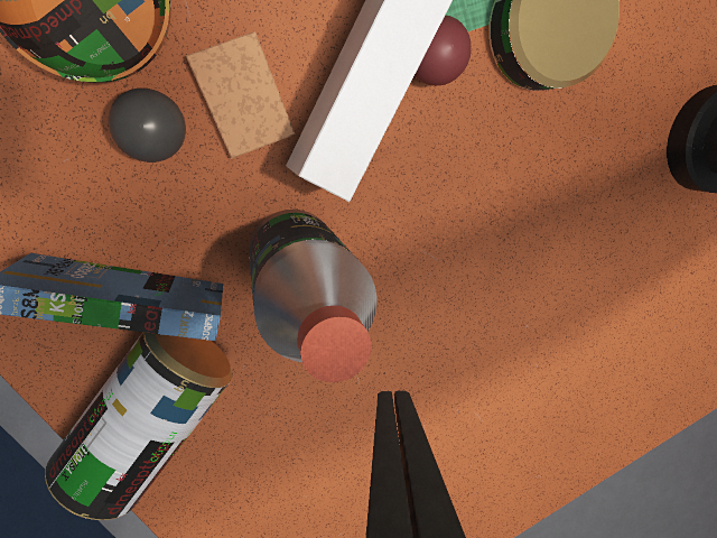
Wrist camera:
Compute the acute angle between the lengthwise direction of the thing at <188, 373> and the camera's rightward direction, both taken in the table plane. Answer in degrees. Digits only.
51
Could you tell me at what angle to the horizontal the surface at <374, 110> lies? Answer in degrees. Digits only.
0
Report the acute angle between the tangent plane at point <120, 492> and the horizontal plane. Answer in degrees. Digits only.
21
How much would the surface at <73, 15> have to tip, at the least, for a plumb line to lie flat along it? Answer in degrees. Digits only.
90
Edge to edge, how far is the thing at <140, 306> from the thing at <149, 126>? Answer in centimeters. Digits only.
8
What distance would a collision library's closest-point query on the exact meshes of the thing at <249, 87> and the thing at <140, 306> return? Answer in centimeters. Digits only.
9
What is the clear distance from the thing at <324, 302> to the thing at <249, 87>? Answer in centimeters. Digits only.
5
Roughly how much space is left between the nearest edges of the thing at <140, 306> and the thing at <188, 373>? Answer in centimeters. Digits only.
1
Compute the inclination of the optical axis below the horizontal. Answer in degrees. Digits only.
68
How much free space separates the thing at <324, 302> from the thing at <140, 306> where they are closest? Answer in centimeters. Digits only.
2
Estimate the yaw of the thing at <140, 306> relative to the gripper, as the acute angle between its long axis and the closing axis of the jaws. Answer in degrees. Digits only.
16
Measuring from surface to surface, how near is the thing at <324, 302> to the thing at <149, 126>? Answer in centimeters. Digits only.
7
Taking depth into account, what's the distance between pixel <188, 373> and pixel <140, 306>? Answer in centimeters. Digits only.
5
